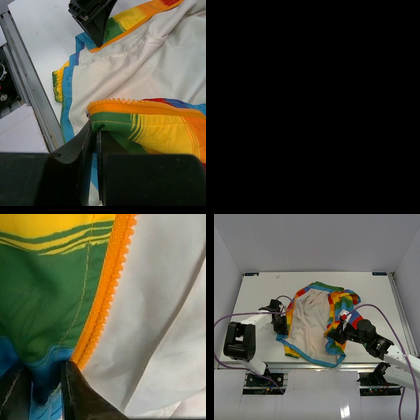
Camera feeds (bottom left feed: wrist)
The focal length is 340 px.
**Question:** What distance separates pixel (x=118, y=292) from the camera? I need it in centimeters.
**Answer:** ~14 cm.

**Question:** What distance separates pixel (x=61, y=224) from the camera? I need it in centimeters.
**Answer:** ~10 cm.

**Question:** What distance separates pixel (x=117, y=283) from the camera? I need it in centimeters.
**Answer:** ~13 cm.

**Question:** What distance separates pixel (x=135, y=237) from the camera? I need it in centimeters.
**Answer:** ~13 cm.

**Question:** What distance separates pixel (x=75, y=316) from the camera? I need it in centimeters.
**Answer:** ~12 cm.

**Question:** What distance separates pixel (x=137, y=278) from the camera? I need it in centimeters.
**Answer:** ~14 cm.

